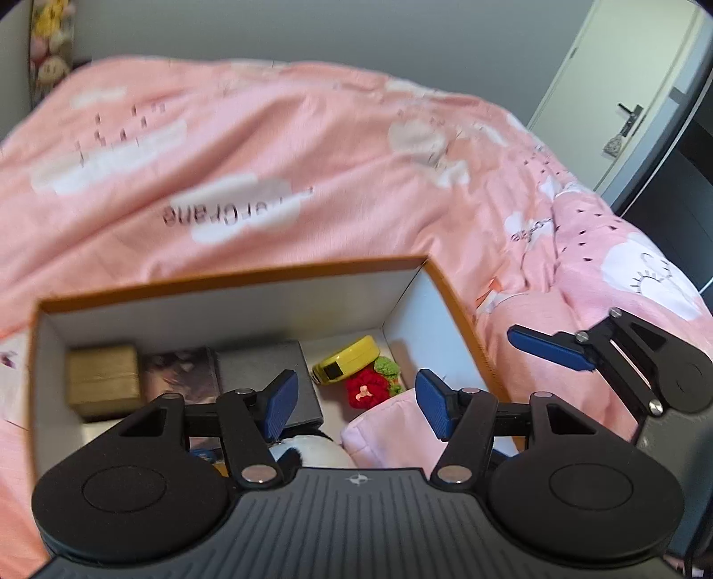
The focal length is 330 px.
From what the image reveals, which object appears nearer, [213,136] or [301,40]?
[213,136]

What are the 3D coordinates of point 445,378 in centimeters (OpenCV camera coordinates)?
(7.2, 6.8, 26.5)

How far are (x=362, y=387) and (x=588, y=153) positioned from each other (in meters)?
2.27

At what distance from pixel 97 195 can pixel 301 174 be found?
0.24m

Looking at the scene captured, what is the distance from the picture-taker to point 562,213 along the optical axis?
0.54 metres

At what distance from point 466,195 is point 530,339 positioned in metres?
0.43

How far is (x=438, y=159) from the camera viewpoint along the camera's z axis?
1.896 ft

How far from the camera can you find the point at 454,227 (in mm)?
481

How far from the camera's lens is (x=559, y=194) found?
62.8 centimetres

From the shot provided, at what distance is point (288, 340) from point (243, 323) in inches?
1.70

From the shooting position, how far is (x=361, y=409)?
28.3 centimetres

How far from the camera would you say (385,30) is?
1405 mm

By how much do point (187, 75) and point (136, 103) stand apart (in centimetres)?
17.4

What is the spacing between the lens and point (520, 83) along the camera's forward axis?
69.79 inches

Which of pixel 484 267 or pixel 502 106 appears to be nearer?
pixel 484 267

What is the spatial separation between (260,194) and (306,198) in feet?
0.18

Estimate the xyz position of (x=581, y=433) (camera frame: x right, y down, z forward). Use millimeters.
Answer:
(61, 37, 70)

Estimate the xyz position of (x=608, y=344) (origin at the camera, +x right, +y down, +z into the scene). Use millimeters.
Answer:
(139, 26, 145)

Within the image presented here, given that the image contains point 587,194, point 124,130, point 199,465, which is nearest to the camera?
point 199,465

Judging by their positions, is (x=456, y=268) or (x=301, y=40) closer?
(x=456, y=268)

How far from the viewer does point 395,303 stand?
316 millimetres

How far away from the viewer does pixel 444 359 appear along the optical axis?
26.6 centimetres

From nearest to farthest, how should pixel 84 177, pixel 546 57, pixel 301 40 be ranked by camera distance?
1. pixel 84 177
2. pixel 301 40
3. pixel 546 57
